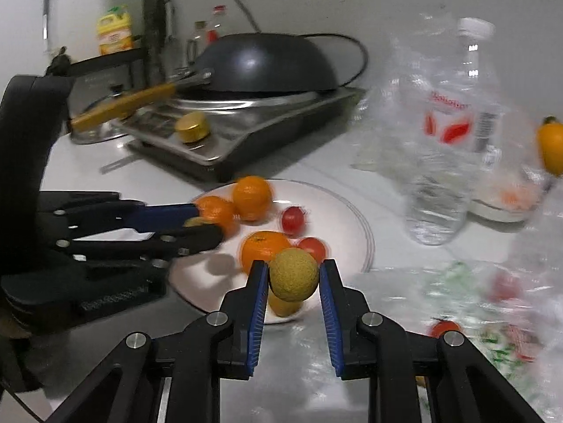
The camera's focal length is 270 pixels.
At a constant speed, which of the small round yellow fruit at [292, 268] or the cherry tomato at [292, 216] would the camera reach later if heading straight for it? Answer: The cherry tomato.
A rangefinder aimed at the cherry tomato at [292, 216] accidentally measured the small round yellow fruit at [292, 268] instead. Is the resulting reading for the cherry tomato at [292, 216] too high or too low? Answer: Too low.
